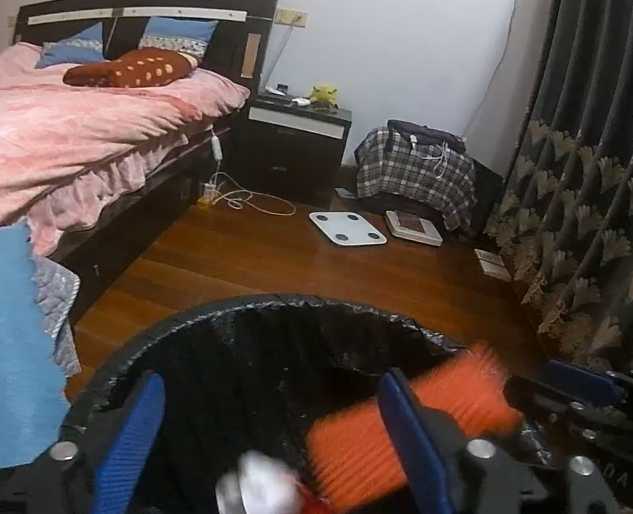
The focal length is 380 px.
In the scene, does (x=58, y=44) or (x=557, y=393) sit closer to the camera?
(x=557, y=393)

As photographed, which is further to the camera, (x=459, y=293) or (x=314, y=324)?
(x=459, y=293)

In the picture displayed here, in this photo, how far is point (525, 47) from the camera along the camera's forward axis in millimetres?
1678

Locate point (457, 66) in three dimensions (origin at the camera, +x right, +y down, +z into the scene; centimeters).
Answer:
(80.0, -104.4, 179.1)

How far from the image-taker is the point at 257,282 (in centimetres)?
123.6

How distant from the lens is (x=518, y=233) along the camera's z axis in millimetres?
1648

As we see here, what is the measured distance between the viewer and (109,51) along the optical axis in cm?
176.4

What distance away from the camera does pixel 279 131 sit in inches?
66.64

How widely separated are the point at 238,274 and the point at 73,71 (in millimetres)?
1171

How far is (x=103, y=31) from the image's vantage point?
1737 millimetres

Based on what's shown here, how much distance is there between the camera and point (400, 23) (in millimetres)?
1722

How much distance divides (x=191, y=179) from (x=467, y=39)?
1.646m

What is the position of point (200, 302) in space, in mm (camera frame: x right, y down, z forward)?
(-344, 134, 1084)

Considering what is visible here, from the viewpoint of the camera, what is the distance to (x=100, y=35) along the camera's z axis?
1719 millimetres

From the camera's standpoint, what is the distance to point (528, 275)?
4.869 feet

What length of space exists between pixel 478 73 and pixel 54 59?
2.351 m

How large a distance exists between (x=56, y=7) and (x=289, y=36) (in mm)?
1640

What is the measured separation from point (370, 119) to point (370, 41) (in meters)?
0.444

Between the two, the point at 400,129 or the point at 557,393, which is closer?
the point at 557,393

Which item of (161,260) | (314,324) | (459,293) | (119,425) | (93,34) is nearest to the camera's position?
(119,425)

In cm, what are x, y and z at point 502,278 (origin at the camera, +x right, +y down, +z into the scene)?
(90.7, 9.2, 167.7)

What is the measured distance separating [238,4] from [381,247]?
4.926ft

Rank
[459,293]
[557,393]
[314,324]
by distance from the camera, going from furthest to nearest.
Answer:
1. [459,293]
2. [314,324]
3. [557,393]
